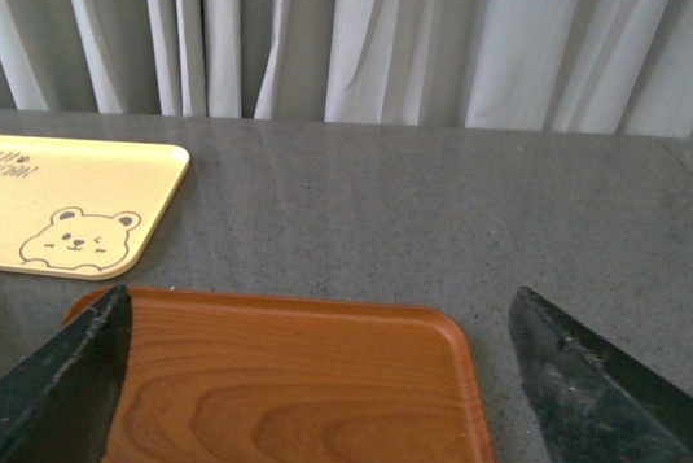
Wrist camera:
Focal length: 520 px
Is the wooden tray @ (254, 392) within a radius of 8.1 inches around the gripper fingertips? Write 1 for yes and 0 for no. 0
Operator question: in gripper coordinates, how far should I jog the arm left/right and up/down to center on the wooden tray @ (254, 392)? left 1.0 inches, down 9.0 inches
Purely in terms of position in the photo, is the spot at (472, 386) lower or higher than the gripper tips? lower
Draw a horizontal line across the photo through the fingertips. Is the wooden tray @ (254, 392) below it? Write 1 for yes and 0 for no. 1
